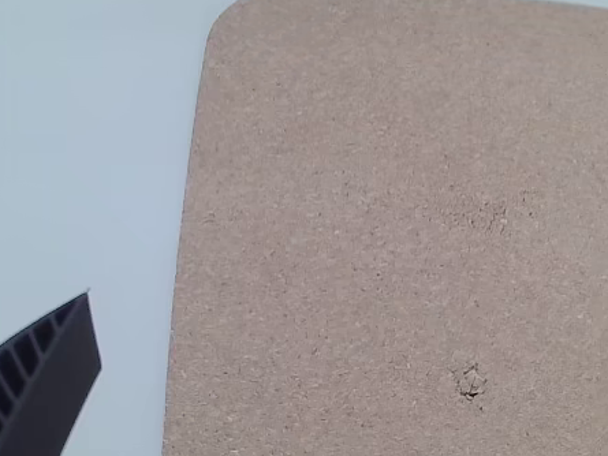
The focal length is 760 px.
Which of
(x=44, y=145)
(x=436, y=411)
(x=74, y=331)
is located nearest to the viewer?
(x=74, y=331)

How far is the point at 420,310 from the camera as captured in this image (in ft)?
0.978

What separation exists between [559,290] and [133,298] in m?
0.178

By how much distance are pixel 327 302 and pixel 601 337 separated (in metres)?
0.115

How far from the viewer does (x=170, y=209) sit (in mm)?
320

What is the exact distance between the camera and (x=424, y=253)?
0.306 meters

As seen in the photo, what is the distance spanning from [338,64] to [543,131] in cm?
9.8

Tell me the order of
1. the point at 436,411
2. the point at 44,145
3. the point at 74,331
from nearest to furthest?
1. the point at 74,331
2. the point at 436,411
3. the point at 44,145

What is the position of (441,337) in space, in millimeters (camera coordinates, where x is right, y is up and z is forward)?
(54, -44, 294)

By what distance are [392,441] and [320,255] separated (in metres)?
0.081

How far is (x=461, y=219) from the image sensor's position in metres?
0.311

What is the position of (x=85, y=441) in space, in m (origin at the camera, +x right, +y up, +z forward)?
(-0.092, -0.087, 0.287)

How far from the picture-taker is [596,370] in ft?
0.940

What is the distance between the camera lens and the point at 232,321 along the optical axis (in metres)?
0.301

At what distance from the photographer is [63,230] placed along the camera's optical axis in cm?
31.9

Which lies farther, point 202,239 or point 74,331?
point 202,239

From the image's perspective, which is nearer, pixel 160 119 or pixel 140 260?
pixel 140 260

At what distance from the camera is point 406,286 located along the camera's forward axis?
0.302 meters

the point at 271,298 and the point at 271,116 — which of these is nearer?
the point at 271,298

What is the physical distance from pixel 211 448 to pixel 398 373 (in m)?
0.080

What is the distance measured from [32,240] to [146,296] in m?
0.063

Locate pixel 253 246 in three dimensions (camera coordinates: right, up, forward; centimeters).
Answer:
(-2.1, -0.8, 31.1)

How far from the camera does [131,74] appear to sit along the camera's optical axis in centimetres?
34.5
